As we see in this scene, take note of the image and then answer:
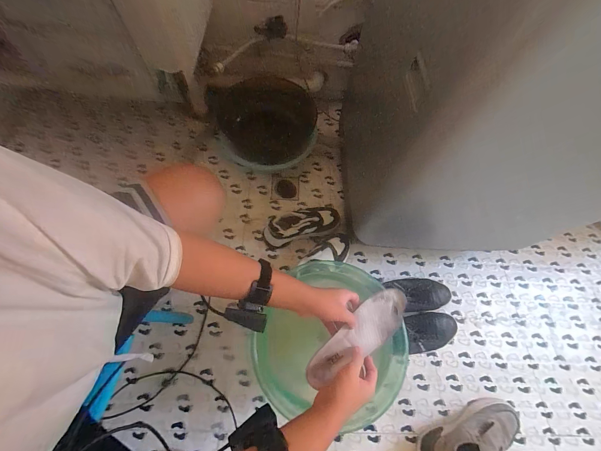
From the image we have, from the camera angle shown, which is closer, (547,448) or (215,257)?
(215,257)

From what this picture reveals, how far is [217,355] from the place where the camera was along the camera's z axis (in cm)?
72.0

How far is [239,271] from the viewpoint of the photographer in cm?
39.0

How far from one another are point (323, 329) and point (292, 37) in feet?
2.86

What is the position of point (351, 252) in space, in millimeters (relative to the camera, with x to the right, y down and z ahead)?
(173, 92, 862)

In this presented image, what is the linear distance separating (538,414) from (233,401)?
2.766 feet

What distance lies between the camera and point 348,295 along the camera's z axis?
1.612 feet

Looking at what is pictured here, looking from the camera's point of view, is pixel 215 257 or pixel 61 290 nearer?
pixel 61 290

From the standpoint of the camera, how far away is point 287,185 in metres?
0.98

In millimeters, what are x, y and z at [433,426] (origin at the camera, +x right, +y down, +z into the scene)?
(359, 541, 689)

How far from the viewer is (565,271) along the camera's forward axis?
0.88 metres

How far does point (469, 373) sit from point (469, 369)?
12 millimetres

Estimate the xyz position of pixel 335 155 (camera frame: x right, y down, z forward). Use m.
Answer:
(0.141, -0.283, 1.028)

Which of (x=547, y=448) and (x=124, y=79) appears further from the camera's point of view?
(x=547, y=448)

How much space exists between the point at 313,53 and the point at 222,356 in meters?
1.01

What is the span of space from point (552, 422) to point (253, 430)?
876 millimetres

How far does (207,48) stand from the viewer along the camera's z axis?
829 mm

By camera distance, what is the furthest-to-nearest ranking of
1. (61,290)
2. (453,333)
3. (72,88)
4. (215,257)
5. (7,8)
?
(453,333)
(72,88)
(7,8)
(215,257)
(61,290)

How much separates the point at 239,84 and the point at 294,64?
21.2 centimetres

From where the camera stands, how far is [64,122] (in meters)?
0.88

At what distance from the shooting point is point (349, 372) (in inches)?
15.72

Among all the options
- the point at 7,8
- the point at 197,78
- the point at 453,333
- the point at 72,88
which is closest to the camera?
the point at 7,8

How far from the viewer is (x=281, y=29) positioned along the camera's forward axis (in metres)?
0.76
